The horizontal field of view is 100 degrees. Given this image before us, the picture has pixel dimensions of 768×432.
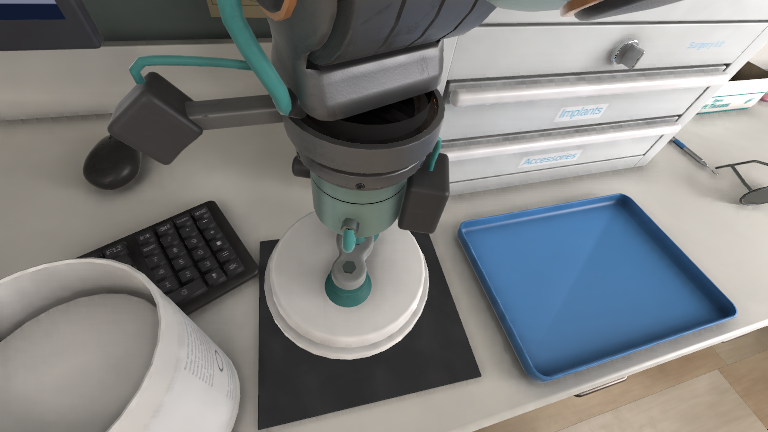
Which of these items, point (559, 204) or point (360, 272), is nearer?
point (360, 272)

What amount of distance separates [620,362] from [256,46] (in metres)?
0.445

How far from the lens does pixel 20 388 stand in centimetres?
17.6

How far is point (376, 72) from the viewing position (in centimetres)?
11.6

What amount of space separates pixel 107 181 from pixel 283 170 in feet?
0.703

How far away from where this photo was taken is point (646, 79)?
0.386 metres

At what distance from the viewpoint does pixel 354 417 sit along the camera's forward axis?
29.6 centimetres

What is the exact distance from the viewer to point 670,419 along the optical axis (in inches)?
43.08

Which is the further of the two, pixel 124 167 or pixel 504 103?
pixel 124 167

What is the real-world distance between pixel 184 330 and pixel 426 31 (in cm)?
21.1

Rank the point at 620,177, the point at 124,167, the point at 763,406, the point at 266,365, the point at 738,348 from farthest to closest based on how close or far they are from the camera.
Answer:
the point at 738,348, the point at 763,406, the point at 620,177, the point at 124,167, the point at 266,365

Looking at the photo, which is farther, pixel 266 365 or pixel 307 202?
pixel 307 202

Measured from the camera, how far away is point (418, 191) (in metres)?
0.158

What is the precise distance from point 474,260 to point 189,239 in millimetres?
338

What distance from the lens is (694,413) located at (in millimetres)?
1114

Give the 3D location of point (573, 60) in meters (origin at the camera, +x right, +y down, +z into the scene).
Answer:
(0.204, -0.168, 0.348)

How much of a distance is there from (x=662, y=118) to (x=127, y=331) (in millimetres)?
672

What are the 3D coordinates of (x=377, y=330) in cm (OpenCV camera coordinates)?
(-0.4, 7.5, 21.1)

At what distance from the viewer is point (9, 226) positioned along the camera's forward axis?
1.250 feet

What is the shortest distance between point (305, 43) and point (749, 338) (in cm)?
201.6

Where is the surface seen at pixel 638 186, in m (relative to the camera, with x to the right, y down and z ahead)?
(0.425, -0.049, 0.539)

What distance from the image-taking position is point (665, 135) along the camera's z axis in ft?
1.691

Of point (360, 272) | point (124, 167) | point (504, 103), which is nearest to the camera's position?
point (360, 272)
